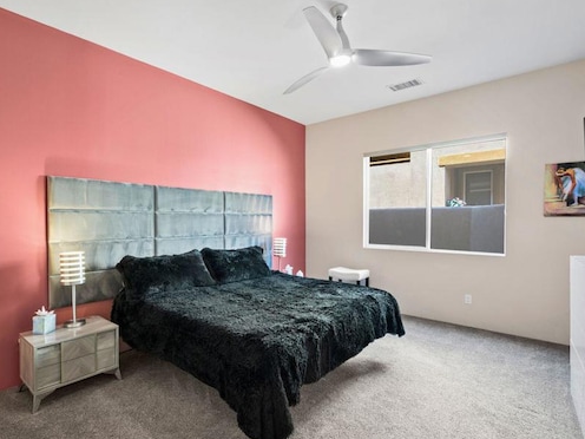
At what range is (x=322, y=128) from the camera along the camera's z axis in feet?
18.5

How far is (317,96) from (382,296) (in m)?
2.73

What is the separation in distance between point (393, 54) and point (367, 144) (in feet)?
7.95

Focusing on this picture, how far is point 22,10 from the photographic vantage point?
253cm

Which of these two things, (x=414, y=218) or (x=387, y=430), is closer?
(x=387, y=430)

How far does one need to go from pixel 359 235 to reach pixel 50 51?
4.33 meters

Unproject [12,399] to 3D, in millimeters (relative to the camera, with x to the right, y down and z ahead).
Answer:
(-2143, 1374, 2300)

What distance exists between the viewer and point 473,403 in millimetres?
2566

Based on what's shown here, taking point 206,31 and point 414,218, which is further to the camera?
point 414,218

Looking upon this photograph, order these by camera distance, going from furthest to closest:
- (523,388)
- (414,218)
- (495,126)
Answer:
(414,218) → (495,126) → (523,388)

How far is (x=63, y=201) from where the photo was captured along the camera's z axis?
9.03 feet

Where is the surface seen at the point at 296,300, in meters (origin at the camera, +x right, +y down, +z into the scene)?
(0.03, 0.72, 2.93)

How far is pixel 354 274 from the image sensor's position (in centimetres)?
471

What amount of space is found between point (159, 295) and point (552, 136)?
437 centimetres

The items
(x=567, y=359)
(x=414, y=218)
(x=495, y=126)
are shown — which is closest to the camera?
(x=567, y=359)

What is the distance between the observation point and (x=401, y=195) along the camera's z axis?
16.8 feet

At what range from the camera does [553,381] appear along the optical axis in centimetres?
293

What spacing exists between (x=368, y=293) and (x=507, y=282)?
78.7 inches

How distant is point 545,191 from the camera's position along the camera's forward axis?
3.86m

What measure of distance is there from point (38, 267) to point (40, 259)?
0.24ft

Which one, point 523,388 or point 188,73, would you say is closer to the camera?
point 523,388

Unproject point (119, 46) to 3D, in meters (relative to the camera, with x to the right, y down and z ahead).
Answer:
(-1.67, -1.66, 3.11)

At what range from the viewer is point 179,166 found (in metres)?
3.82
